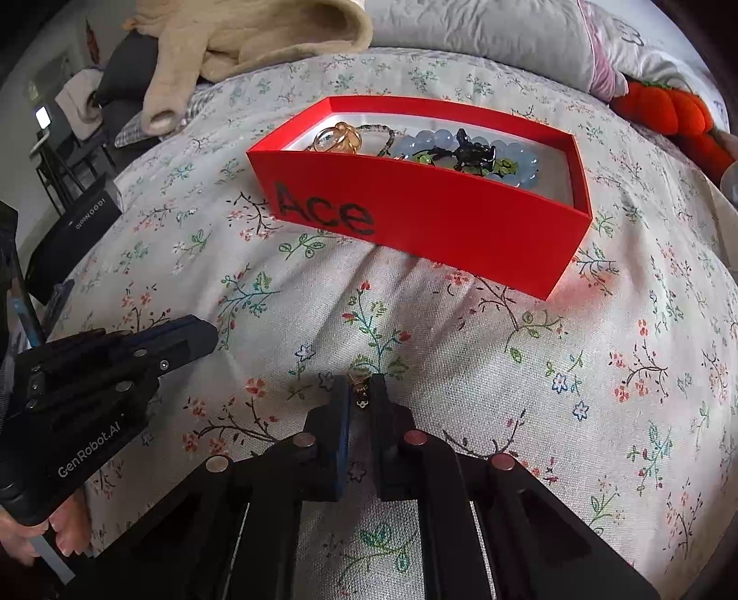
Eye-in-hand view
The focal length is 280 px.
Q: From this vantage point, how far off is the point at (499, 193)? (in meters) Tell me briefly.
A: About 0.092 m from the camera.
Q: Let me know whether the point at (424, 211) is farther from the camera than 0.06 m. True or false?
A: true
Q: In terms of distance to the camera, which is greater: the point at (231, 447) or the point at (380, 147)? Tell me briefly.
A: My answer is the point at (380, 147).
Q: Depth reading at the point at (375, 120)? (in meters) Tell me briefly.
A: That's 0.170 m.
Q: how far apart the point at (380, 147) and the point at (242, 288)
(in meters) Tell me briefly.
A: They're about 0.118 m apart.
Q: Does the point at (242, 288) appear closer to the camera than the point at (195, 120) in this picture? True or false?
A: true
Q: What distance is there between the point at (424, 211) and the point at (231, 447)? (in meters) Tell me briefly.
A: Roughly 0.136 m in a straight line.
